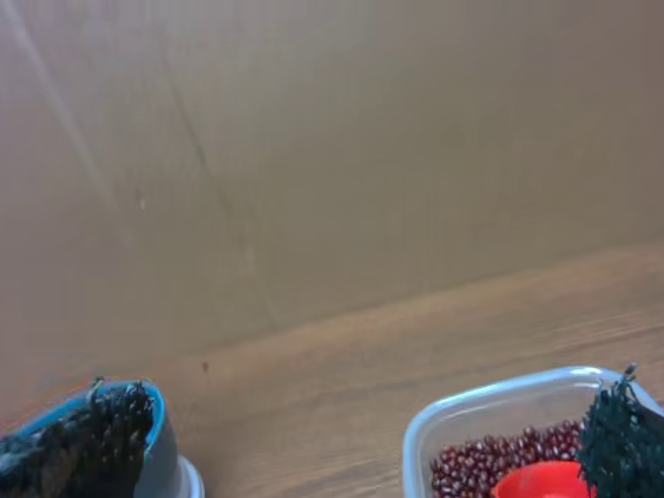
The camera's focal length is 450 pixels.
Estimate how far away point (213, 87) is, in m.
0.502
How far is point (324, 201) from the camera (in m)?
0.555
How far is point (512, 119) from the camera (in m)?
0.513
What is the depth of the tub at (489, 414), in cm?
30.8
